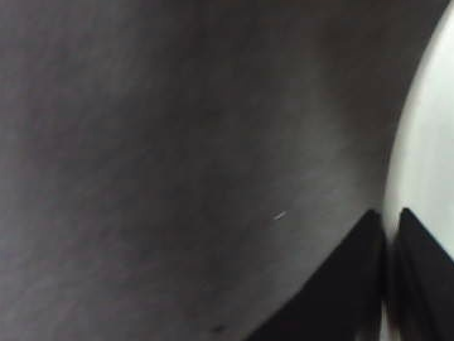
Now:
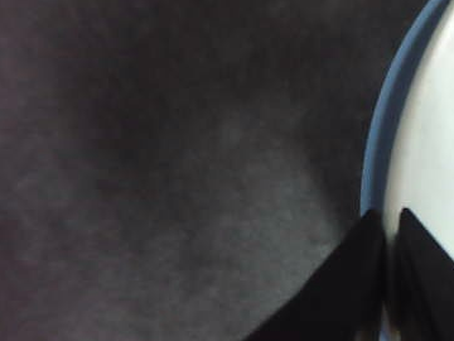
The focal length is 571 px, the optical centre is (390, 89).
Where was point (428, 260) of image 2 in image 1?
on the gripper
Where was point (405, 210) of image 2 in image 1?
on the gripper
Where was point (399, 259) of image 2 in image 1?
on the gripper
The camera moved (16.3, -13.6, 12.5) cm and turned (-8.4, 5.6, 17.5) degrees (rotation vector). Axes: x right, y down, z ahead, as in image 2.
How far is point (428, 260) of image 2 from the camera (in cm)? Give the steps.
Same point in image 1: it moves with the camera, so can't triangulate
Depth by eye ≈ 9.8 cm
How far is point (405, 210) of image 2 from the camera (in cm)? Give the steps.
Same point in image 1: it moves with the camera, so can't triangulate
Depth by eye ≈ 12.0 cm
